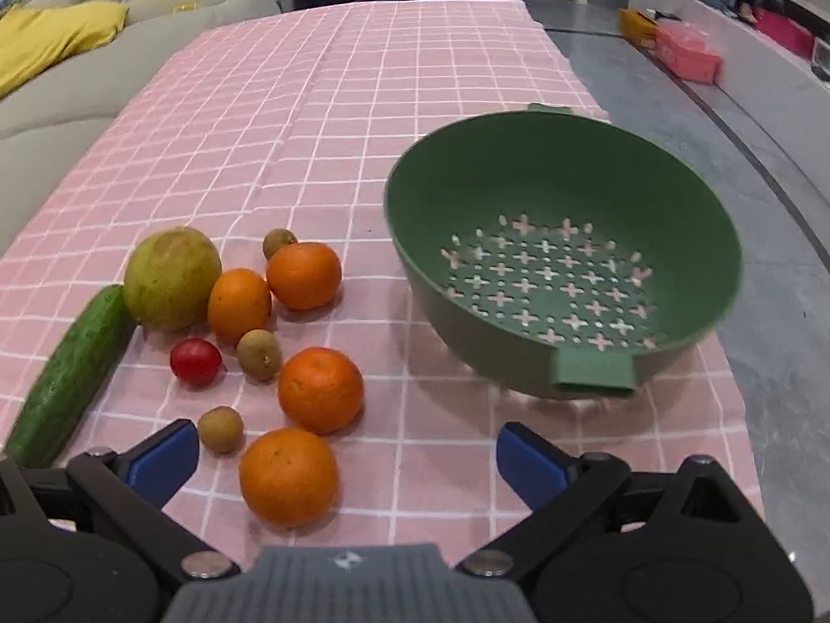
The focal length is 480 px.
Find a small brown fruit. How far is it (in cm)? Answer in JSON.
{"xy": [258, 353], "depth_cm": 26.0}
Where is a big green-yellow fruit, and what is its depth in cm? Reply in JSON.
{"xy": [172, 272], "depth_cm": 26.7}
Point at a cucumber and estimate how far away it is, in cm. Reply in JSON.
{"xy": [94, 341], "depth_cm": 27.4}
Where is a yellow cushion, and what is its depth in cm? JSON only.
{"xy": [30, 40], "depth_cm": 93.5}
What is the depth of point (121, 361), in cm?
29.7
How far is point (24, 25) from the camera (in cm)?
96.5
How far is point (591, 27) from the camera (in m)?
1.816
